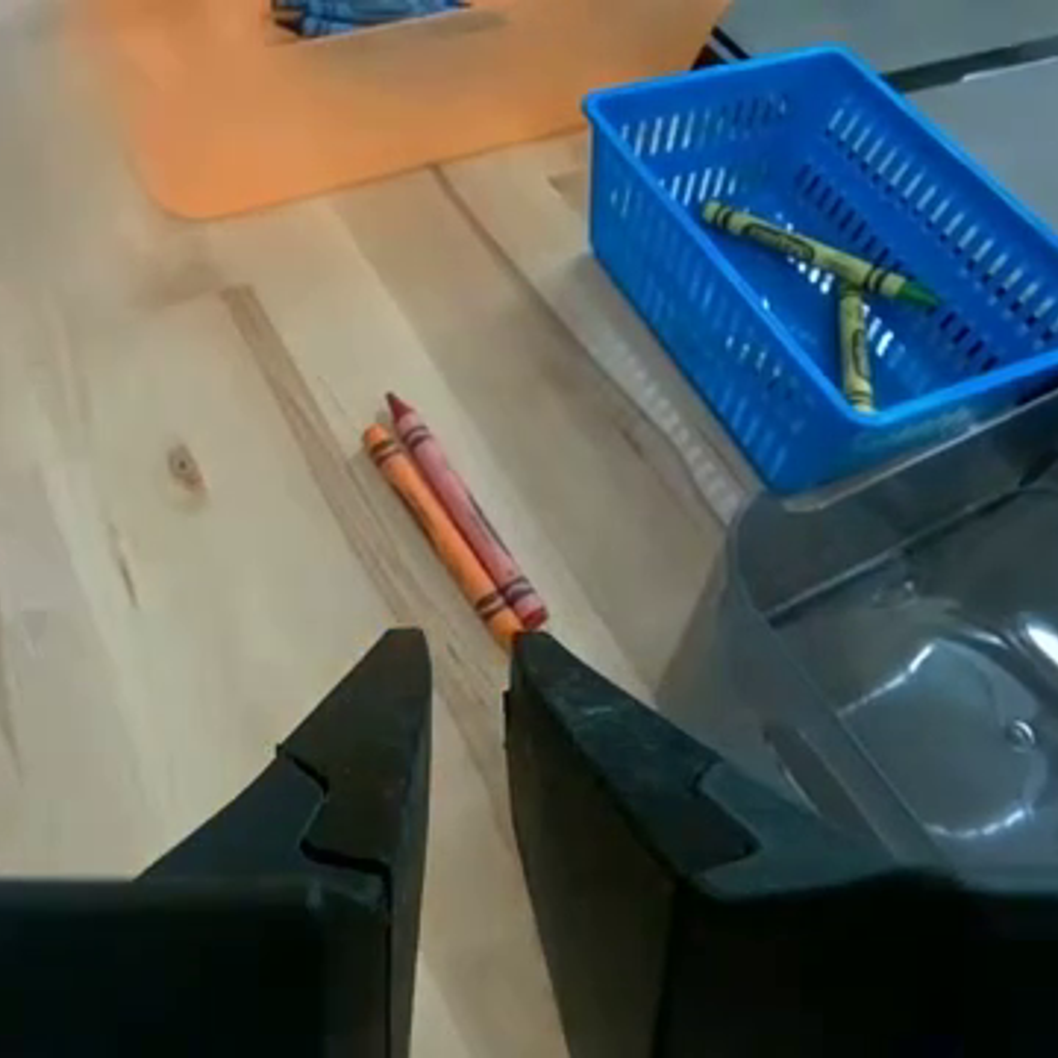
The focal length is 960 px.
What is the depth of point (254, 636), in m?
0.266
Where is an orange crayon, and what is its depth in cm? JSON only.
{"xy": [389, 454], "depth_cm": 29.5}
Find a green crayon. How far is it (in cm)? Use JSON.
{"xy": [806, 251], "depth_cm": 34.9}
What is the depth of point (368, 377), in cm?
32.0
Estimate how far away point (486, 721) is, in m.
0.258
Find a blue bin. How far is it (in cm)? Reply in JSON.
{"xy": [783, 133], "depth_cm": 36.2}
